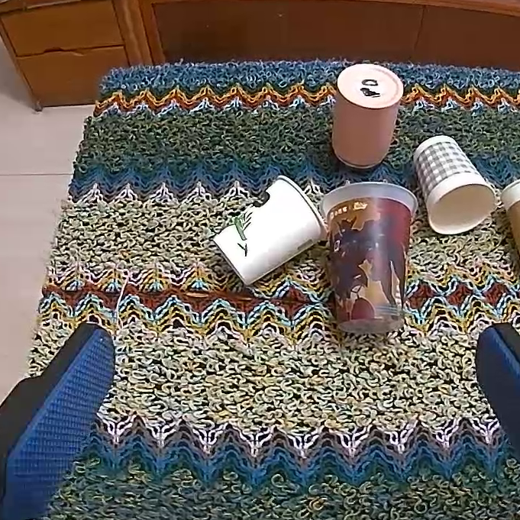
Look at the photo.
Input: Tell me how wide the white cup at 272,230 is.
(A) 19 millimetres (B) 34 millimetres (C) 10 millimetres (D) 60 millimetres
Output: D
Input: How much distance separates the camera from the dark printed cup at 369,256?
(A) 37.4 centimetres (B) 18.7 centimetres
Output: A
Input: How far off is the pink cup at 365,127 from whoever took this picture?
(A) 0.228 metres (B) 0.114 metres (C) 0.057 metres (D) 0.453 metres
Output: D
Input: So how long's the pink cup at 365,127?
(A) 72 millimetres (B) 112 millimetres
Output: B
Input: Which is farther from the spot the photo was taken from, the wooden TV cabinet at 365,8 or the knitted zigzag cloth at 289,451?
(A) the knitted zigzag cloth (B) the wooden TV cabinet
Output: B
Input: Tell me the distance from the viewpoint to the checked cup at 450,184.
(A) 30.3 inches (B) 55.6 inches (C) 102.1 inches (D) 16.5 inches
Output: D
